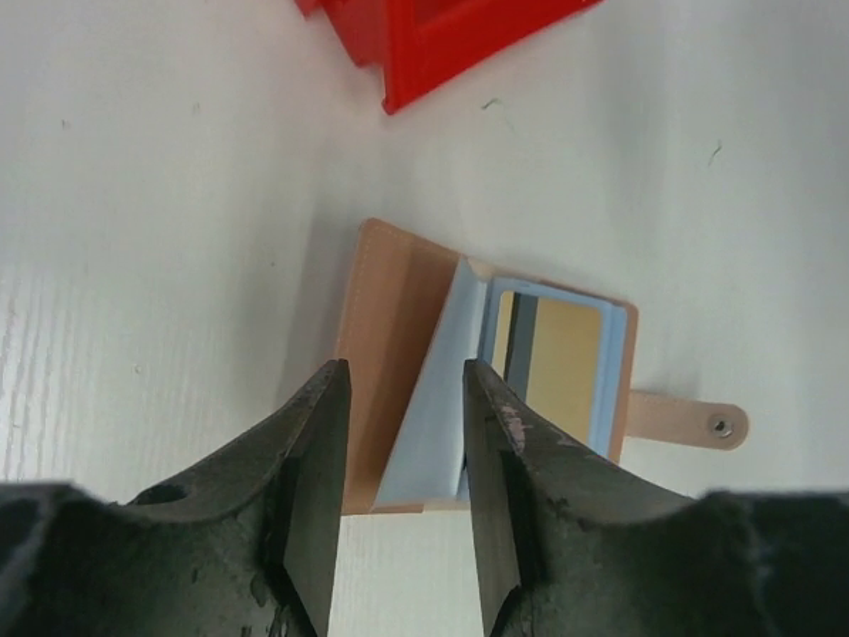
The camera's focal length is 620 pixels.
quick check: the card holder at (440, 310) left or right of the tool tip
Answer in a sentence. For alignment with the card holder, the direction of travel is right.
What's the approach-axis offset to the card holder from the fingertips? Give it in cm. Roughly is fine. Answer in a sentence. The approach-axis offset between the TCP and the card holder is 7 cm.
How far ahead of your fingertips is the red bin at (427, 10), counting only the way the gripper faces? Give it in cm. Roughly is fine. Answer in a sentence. Depth-wise, along the approach, the red bin lies in front of the fingers by 13 cm.
